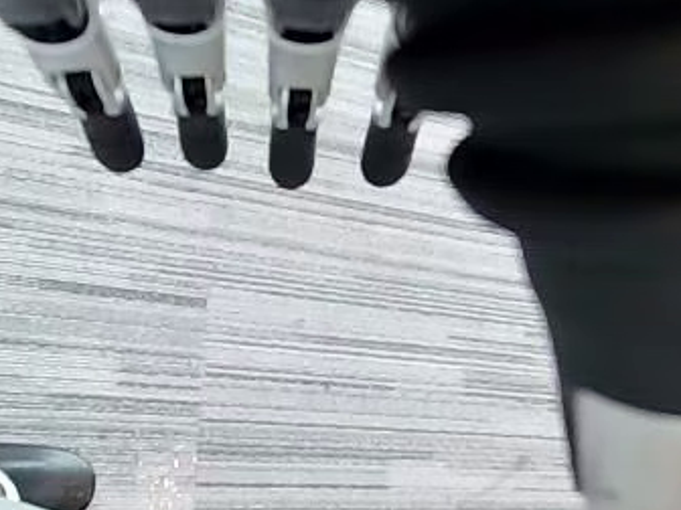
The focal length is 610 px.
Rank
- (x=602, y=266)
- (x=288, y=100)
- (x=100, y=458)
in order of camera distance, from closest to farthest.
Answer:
(x=602, y=266)
(x=288, y=100)
(x=100, y=458)

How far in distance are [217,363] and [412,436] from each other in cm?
23.0

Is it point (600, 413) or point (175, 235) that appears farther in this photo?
point (175, 235)

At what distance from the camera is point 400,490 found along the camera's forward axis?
2.099ft

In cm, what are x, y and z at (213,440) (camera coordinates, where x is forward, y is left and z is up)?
(56.8, 12.2, -17.8)

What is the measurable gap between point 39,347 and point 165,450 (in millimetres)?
147

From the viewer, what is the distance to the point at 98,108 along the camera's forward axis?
0.499 ft

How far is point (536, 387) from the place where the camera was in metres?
0.749

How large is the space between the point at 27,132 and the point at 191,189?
0.523 feet

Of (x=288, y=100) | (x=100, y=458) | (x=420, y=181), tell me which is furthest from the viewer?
(x=420, y=181)

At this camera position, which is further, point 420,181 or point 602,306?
point 420,181

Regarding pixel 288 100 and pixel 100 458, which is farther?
pixel 100 458

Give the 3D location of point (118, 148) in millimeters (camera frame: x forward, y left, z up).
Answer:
(174, 64, 31)

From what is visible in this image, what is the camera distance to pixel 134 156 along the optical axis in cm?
18.2

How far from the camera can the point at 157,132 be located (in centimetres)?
61.2

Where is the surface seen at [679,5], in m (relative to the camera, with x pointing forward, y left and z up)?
(0.044, -0.022, 0.016)

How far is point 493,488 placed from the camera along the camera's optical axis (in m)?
0.690

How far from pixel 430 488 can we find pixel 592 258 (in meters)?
0.663

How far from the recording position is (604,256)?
0.047 meters

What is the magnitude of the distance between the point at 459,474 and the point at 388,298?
0.686 ft

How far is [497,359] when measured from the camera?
2.402ft

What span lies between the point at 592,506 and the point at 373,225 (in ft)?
2.088

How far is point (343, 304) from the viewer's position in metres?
0.658
